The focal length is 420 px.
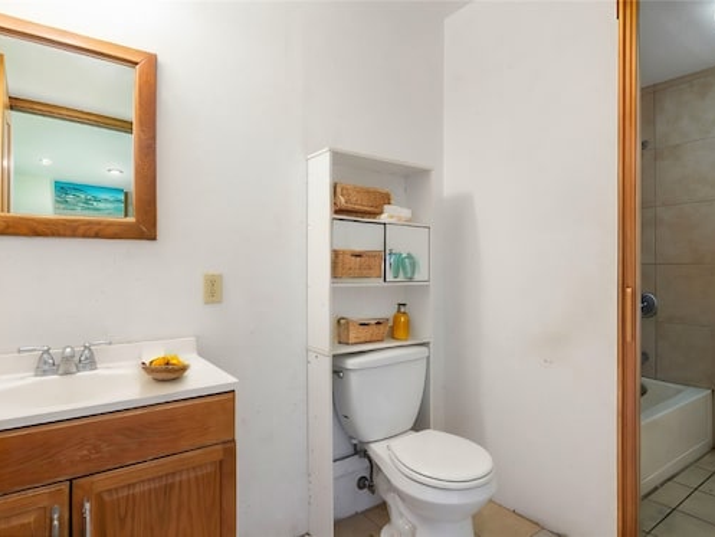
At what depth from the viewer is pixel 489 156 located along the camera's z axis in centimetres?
206

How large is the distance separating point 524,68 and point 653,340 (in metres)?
1.32

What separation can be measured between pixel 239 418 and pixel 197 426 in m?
0.58

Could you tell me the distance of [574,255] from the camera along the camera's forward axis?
66.6 inches

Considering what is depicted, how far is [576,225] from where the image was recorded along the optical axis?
1.69 meters

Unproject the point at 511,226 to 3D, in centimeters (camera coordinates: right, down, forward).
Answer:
(74, -20, 195)

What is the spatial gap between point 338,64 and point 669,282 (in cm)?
175

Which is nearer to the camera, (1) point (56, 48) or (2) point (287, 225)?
(1) point (56, 48)

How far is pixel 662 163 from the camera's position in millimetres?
1595

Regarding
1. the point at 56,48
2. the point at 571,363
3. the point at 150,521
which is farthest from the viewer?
the point at 571,363

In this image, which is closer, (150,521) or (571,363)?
(150,521)

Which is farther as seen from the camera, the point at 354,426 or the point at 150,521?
the point at 354,426

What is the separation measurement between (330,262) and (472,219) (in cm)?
87

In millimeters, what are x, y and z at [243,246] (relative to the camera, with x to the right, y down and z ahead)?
(-454, -87, 1732)

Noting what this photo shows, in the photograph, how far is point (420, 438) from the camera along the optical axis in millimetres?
1725

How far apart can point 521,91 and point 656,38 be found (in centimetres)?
54

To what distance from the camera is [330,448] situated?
1711mm

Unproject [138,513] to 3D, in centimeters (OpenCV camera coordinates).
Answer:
(-54, 61, 109)

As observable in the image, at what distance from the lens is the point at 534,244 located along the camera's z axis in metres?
1.85

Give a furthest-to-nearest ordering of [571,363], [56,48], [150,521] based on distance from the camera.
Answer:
1. [571,363]
2. [56,48]
3. [150,521]

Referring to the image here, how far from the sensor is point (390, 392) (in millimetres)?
1795

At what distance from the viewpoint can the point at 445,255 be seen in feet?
7.50

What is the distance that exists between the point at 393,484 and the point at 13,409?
1161 millimetres
